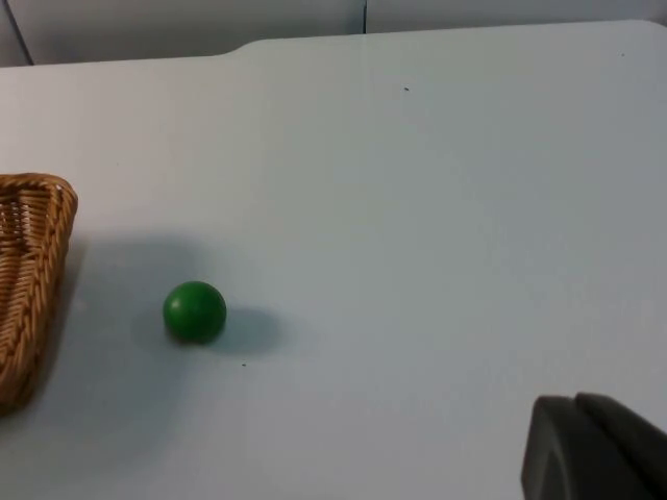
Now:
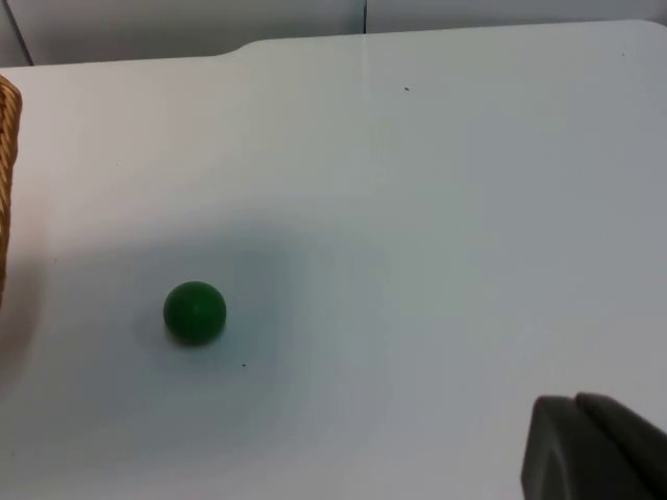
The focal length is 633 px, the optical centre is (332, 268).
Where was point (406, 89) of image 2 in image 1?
[406, 89]
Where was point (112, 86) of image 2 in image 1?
[111, 86]
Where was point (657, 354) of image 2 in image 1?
[655, 356]
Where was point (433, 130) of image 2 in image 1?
[432, 131]
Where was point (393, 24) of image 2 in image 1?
[393, 24]
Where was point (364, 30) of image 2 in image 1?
[364, 30]
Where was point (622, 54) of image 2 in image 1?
[622, 55]
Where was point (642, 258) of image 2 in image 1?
[641, 260]
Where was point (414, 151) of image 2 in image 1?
[413, 152]
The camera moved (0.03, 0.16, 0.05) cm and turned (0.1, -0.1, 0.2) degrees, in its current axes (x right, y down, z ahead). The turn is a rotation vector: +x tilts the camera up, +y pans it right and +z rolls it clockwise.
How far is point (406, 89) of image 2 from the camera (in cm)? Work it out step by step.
In image 1: (406, 89)
Lens distortion: small
With the camera's turn undone = (406, 89) rotated by (-0.1, 0.1, -0.2) degrees = (406, 90)
Disparity in y = 90 − 89 = 1 px, too small to triangulate
Depth by eye ≈ 68.0 cm
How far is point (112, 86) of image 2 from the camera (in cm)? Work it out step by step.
In image 1: (111, 86)
Lens distortion: small
With the camera's turn undone = (111, 86) rotated by (-0.1, 0.1, -0.2) degrees = (112, 88)
Disparity in y = 88 − 86 = 2 px, too small to triangulate
Depth by eye ≈ 68.5 cm
